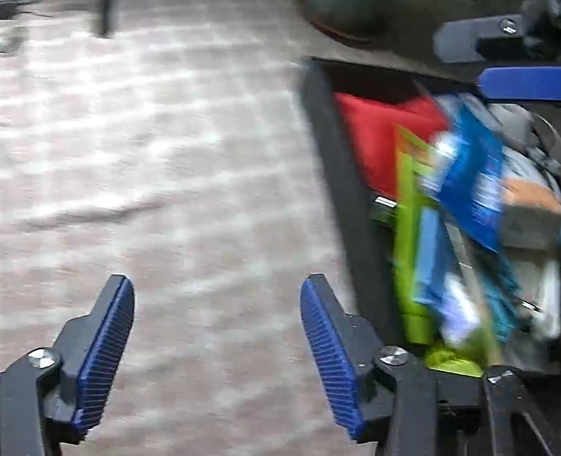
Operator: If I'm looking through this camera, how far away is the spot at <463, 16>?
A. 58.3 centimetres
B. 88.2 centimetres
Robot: A
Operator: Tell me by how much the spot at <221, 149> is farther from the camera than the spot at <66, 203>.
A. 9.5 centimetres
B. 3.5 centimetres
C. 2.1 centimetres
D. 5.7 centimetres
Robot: D
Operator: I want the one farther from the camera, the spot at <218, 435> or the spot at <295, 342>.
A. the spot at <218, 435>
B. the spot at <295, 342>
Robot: B
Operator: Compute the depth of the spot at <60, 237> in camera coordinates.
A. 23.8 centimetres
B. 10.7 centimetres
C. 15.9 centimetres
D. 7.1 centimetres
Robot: A
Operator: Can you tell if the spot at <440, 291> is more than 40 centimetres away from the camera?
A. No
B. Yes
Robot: A
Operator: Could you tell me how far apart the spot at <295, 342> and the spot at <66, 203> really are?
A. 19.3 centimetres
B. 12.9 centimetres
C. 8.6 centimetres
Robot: A
